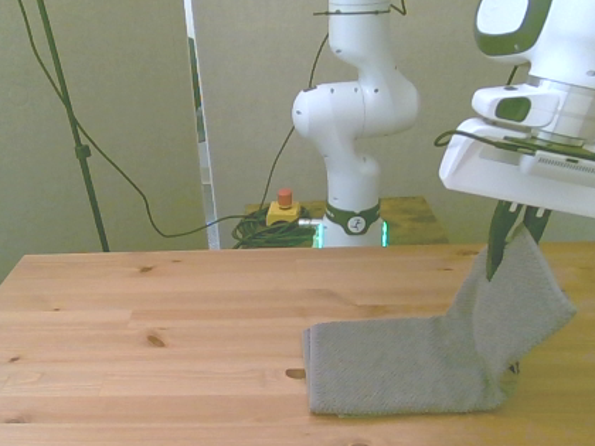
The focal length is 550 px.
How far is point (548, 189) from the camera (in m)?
0.585
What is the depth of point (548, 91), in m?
0.531
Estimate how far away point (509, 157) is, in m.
0.578
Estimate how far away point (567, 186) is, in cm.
58.1
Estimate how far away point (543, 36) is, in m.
0.538
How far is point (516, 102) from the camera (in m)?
0.538
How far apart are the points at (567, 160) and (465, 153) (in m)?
0.104
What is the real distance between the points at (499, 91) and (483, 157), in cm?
6.6
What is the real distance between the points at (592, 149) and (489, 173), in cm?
10.0
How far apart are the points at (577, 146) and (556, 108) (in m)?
0.053
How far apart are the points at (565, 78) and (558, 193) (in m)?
0.120
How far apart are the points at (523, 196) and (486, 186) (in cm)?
4.1
